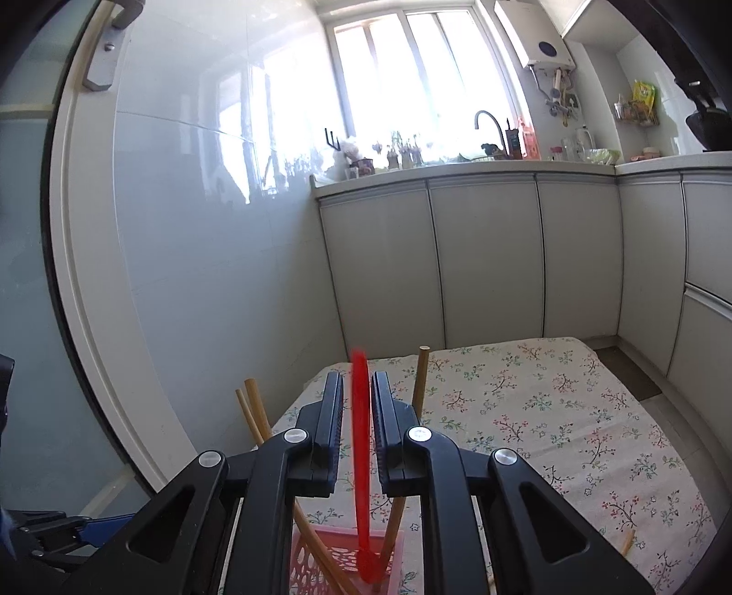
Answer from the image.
(1) Relative to the surface at (499, 284), how far back does the surface at (335, 161) sit, in inches? Answer in a sentence.
Solution: The distance from the camera to the surface at (335, 161) exceeds that to the surface at (499, 284) by 12.5 in.
(2) How far does the camera sit from the surface at (394, 440), in inches? Answer in a sentence.
Solution: As far as I can tell, the surface at (394, 440) is 3.1 in from the camera.
(3) Estimate the distance from the camera to the surface at (502, 112). (Unit: inches) Answer in a sentence.
Solution: The surface at (502, 112) is at a depth of 47.6 in.
(4) I need the actual distance from the surface at (335, 161) to the surface at (336, 301), not the on-screen one. (Unit: inches) Answer in a sentence.
Solution: Going straight from the surface at (335, 161) to the surface at (336, 301) covers 27.6 in.
(5) camera to the surface at (336, 301) distance pls
(Unit: inches) Answer in a sentence.
Solution: As far as I can tell, the surface at (336, 301) is 43.4 in from the camera.
(6) Let me check the distance from the surface at (254, 355) to the surface at (358, 348). (Unit: inches) Answer in a sentence.
Solution: The distance from the surface at (254, 355) to the surface at (358, 348) is 23.5 in.
